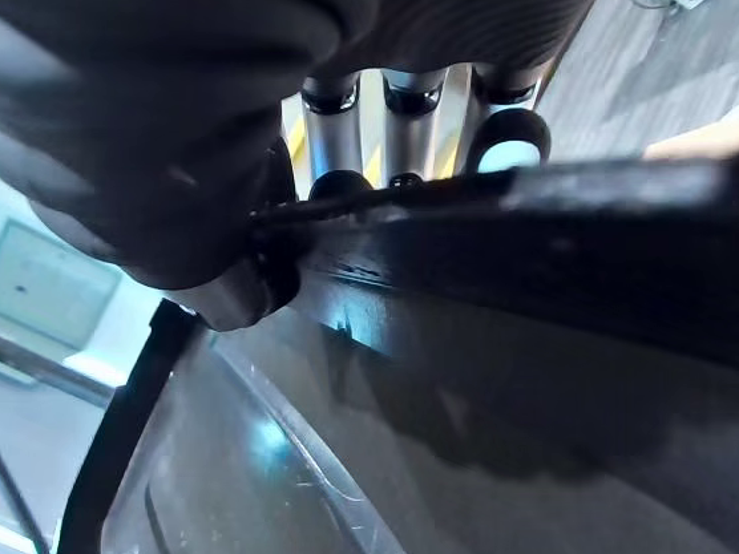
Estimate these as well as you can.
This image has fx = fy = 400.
Q: distance camera the spot at pixel [501, 227]
A: 6 centimeters
Q: Estimate the distance from the camera to the spot at pixel [105, 222].
A: 6 centimeters
Q: Is the spot at pixel [473, 71] farther from the camera than the spot at pixel [189, 286], or is it the other way around?
A: the spot at pixel [473, 71]
Q: From where this photo was taken, how far away is the spot at pixel [213, 280]?
A: 9 centimeters
Q: What's the range from the camera to the spot at pixel [516, 346]?
A: 7 centimeters
Q: How far away from the viewer does the spot at pixel [528, 27] sit?
A: 7 centimeters
